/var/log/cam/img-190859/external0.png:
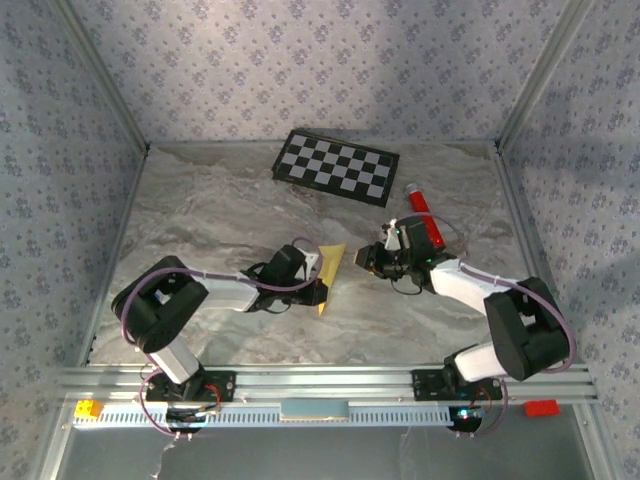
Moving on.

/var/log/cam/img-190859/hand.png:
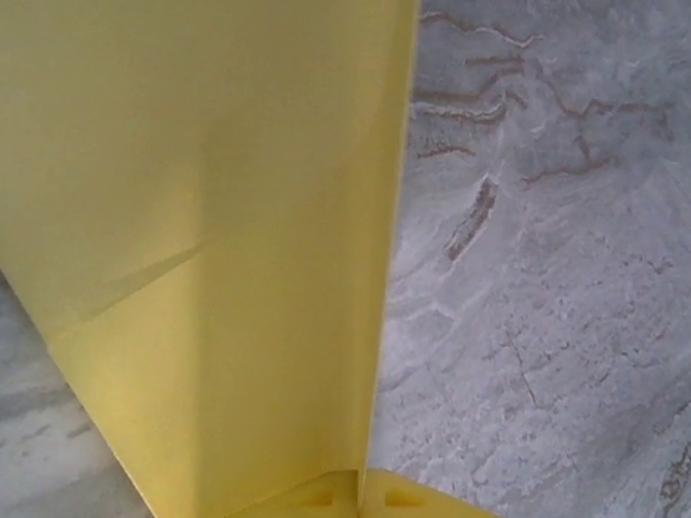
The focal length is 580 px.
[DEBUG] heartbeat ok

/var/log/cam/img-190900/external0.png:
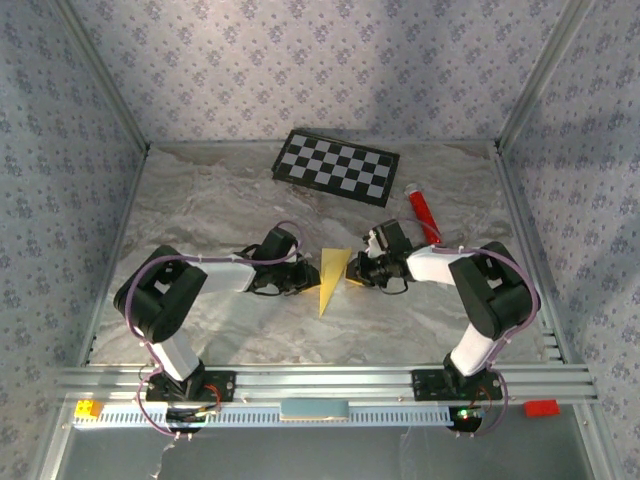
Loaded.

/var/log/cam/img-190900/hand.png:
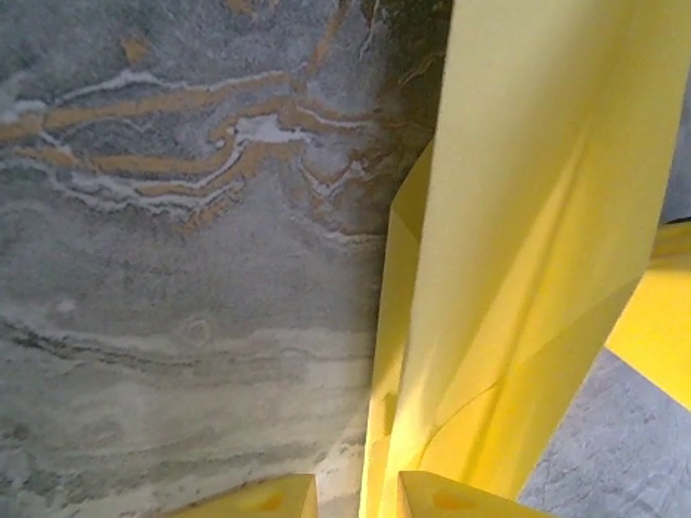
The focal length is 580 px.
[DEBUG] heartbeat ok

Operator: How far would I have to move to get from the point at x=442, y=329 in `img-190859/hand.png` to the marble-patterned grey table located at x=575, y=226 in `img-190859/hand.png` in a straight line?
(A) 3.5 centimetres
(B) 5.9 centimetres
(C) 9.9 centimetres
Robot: (B)
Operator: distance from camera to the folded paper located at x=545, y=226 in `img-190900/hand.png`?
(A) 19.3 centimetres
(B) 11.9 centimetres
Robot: (B)
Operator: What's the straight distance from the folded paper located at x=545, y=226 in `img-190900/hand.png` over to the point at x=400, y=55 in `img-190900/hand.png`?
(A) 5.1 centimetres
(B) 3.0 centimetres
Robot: (A)
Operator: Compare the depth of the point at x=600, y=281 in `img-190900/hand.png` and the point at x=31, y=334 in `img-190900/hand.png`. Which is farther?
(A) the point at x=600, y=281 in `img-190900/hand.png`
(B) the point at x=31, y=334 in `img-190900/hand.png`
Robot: (A)
